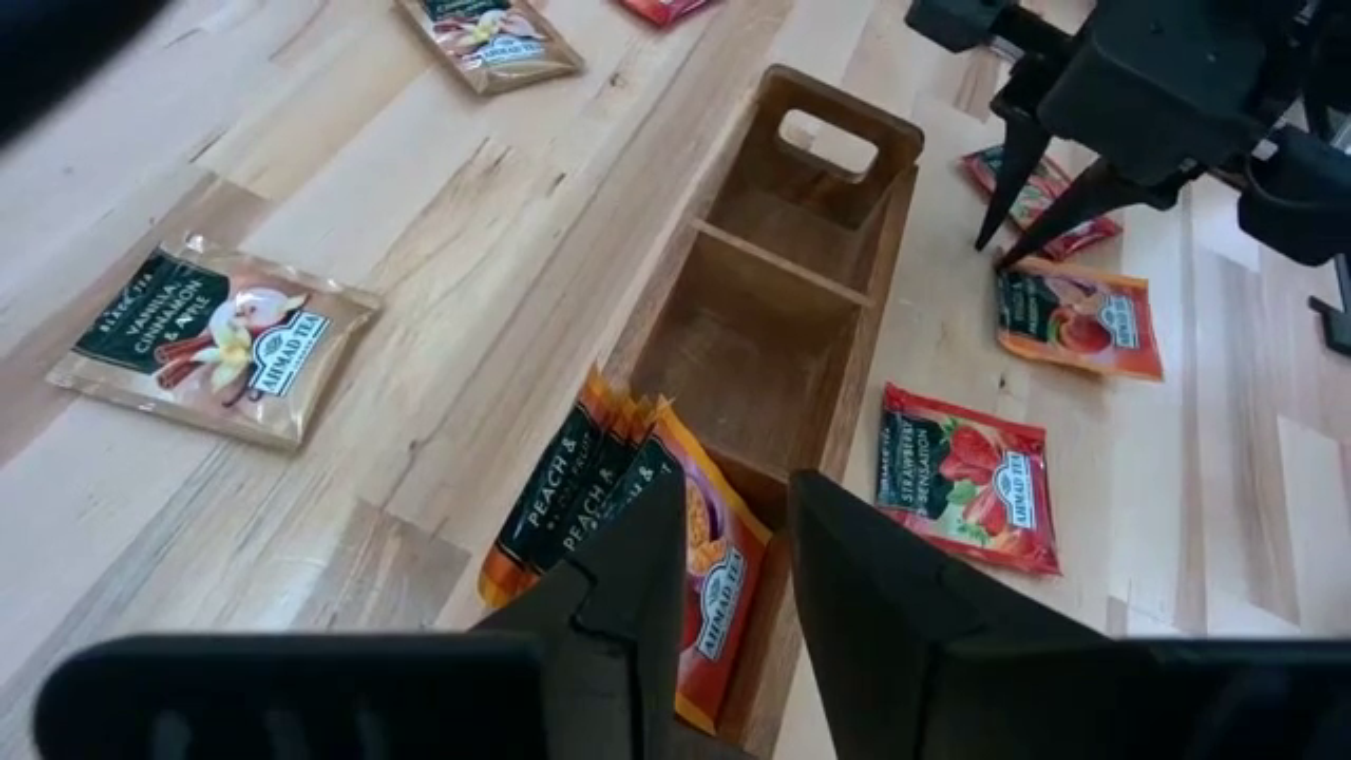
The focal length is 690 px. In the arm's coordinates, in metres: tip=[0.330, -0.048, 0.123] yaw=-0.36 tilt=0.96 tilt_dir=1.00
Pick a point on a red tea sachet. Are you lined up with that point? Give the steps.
Red tea sachet: pixel (1077, 319)
Where the gripper would land if lowered vertically: (601, 662)
Error right in the picture ≈ 0.218 m
Error up in the picture ≈ 0.162 m
Picture right, in the arm's axes = (cos(yaw), sin(yaw)) = (cos(-0.36), sin(-0.36)) = (0.936, -0.352)
Picture up, in the arm's axes = (-sin(yaw), cos(yaw)) = (0.352, 0.936)
Move = error right × picture right + error up × picture up = 0.218 × (0.936, -0.352) + 0.162 × (0.352, 0.936) = (0.261, 0.075) m
New position = tip + move = (0.330, -0.048) + (0.261, 0.075) = (0.591, 0.027) m
Length of the move = √(0.261² + 0.075²) = 0.272 m
Lined up (within 0.02 m)? 0.272 ≥ 0.02, so no
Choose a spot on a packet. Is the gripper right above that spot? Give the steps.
Packet: pixel (214, 347)
Where the gripper would land if lowered vertically: (601, 662)
Error right in the picture ≈ -0.135 m
Error up in the picture ≈ 0.089 m
Picture right, in the arm's axes = (cos(yaw), sin(yaw)) = (cos(-0.36), sin(-0.36)) = (0.936, -0.352)
Picture up, in the arm's axes = (-sin(yaw), cos(yaw)) = (0.352, 0.936)
Move = error right × picture right + error up × picture up = -0.135 × (0.936, -0.352) + 0.089 × (0.352, 0.936) = (-0.095, 0.131) m
New position = tip + move = (0.330, -0.048) + (-0.095, 0.131) = (0.235, 0.083) m
Length of the move = √((-0.095)² + 0.131²) = 0.162 m
Lined up (within 0.02 m)? 0.162 ≥ 0.02, so no
